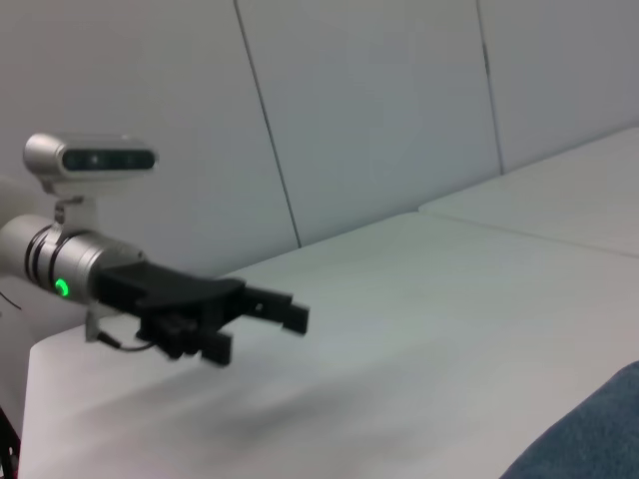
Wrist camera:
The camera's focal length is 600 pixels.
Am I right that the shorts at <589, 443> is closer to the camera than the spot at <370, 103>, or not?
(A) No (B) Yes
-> (B)
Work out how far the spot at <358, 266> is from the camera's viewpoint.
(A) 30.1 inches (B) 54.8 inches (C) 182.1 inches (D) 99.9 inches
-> (A)
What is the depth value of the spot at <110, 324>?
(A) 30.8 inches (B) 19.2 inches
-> (A)
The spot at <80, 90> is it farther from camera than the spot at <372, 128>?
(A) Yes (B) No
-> (B)
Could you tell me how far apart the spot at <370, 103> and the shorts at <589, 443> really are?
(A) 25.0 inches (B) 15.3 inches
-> (A)
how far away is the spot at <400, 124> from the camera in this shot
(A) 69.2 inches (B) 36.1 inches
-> (B)
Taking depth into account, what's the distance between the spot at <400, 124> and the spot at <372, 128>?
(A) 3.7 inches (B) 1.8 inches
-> (B)
